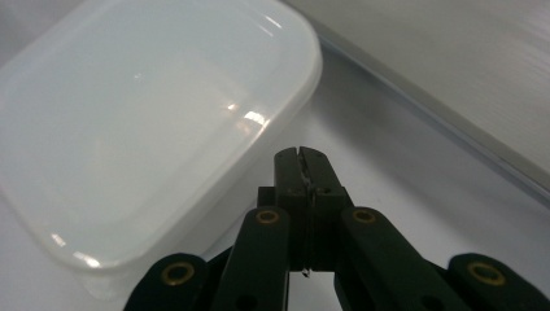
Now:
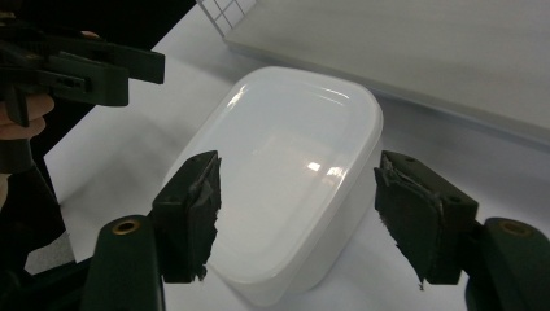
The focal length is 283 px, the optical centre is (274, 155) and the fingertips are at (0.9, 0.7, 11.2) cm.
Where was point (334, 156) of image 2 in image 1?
[250, 104]
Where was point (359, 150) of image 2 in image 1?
[286, 103]
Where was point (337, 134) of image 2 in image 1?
[261, 74]
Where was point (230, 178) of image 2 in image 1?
[90, 103]
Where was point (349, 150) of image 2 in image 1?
[271, 102]
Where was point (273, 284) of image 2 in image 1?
[126, 271]
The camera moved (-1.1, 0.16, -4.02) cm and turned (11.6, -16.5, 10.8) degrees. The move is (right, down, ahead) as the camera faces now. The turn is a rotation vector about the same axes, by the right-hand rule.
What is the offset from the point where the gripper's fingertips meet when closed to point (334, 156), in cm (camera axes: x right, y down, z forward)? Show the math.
Same point in image 1: (250, 104)
Lens distortion: small
Corrected for the turn = (250, 104) rotated by (-11.6, 16.5, -10.8) degrees = (328, 159)
Parallax in x = 328 - 334 = -6 px, too small to triangulate
Depth ≈ 14.1 cm
Right of the camera = (x - centre x) · depth / focal length = (334 - 274) · 14.1 / 283 = 3.0 cm
Down from the camera = (y - centre y) · depth / focal length = (156 - 155) · 14.1 / 283 = 0.0 cm
From the fingertips = (right, down, depth) - fingertips = (3.0, 0.0, 14.1) - (0.9, 0.7, 11.2) = (2.1, -0.7, 2.9) cm
Between the fingers? no
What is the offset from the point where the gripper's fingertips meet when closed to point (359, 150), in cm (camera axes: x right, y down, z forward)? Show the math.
Same point in image 1: (286, 103)
Lens distortion: small
Corrected for the turn = (286, 103) rotated by (-11.6, 16.5, -10.8) degrees = (365, 150)
Parallax in x = 365 - 359 = 6 px, too small to triangulate
Depth ≈ 13.6 cm
Right of the camera = (x - centre x) · depth / focal length = (359 - 274) · 13.6 / 283 = 4.1 cm
Down from the camera = (y - centre y) · depth / focal length = (150 - 155) · 13.6 / 283 = -0.2 cm
From the fingertips = (right, down, depth) - fingertips = (4.1, -0.2, 13.6) - (0.9, 0.7, 11.2) = (3.2, -0.9, 2.4) cm
Between the fingers? no
